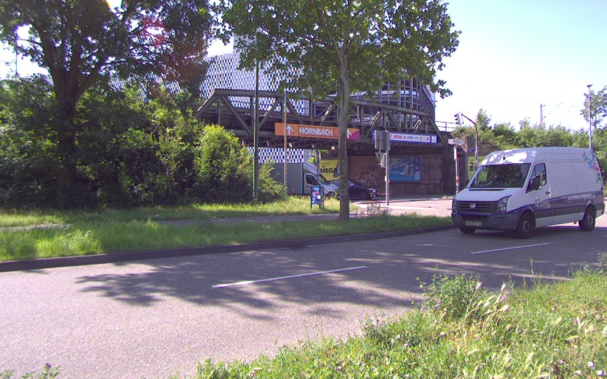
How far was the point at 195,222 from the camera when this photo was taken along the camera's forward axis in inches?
481

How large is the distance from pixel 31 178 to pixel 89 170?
2573 mm

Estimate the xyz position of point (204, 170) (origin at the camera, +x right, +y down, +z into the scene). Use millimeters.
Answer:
(-5314, -977, 21418)

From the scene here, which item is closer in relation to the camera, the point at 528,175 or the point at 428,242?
the point at 428,242

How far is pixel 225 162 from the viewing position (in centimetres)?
2242

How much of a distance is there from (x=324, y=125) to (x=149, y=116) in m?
17.0

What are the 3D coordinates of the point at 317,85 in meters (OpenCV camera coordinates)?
(0.55, -4.02, 16.18)

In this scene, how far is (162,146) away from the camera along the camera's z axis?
22445mm

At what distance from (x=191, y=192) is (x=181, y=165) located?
199cm

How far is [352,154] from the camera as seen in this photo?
160ft

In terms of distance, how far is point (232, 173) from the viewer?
72.8 feet

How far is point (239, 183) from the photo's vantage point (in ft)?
75.1

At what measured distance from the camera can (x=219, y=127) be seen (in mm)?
31420

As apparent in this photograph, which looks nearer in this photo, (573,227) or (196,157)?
(573,227)

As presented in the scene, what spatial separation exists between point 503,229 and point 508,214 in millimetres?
1333

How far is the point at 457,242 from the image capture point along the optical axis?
10452 millimetres

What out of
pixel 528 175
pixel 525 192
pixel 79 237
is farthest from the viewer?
pixel 528 175

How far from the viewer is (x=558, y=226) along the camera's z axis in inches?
553

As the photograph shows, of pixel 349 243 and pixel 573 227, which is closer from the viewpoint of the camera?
pixel 349 243

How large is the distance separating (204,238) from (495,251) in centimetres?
647

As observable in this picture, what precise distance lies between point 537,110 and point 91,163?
245ft

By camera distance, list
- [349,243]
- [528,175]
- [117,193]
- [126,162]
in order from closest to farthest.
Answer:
1. [349,243]
2. [528,175]
3. [117,193]
4. [126,162]

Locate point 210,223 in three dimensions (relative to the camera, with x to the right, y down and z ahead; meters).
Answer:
(-2.98, 1.04, 12.84)
